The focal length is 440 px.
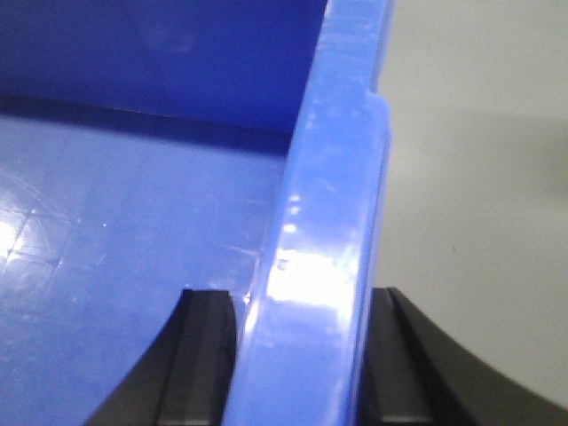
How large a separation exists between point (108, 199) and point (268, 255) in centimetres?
23.1

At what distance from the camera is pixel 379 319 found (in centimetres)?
9.6

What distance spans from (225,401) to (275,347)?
0.01m

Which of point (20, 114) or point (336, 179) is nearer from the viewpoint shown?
point (336, 179)

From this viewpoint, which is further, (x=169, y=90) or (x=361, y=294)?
(x=169, y=90)

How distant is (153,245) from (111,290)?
0.04m

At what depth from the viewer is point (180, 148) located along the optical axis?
11.88 inches

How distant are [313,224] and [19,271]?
253mm

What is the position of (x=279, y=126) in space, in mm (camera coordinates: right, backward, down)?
(-5, -295, -48)

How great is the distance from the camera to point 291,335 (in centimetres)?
7.9

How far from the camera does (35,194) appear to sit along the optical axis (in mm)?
295

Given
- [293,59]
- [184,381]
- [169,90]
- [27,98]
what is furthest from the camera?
[27,98]

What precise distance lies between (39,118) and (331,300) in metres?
0.32

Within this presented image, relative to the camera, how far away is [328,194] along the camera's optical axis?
9.5 centimetres

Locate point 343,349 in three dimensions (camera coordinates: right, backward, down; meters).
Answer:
(0.010, -0.077, 0.026)

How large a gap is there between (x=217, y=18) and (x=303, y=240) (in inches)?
6.56

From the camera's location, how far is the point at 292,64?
0.24m

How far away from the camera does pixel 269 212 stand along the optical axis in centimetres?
27.6

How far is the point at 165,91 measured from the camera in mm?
286

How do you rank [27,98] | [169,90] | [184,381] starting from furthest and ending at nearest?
[27,98], [169,90], [184,381]

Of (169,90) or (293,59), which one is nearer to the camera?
(293,59)

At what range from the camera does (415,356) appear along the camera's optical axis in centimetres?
8.4

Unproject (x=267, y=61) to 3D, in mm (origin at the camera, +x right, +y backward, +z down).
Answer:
(-10, -240, -74)
